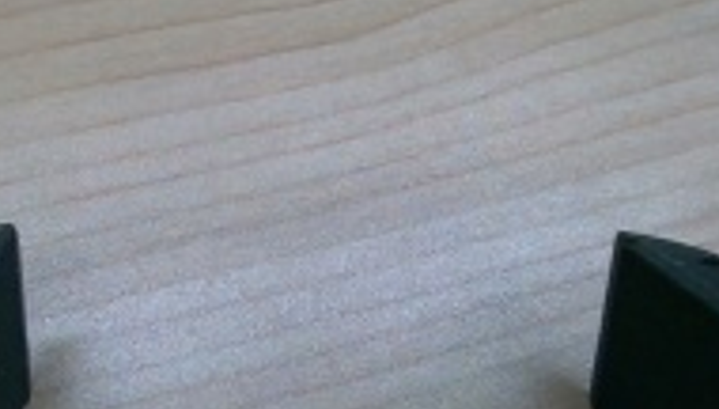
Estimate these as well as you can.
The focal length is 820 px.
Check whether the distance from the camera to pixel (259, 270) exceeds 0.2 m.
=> Nope.
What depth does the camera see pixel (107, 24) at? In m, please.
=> Roughly 0.134 m.
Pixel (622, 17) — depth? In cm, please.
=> Roughly 15.1 cm.
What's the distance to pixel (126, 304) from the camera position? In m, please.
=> Roughly 0.111 m.
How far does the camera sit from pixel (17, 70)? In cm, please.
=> Roughly 12.7 cm.
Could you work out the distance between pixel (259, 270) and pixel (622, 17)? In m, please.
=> Roughly 0.080 m.
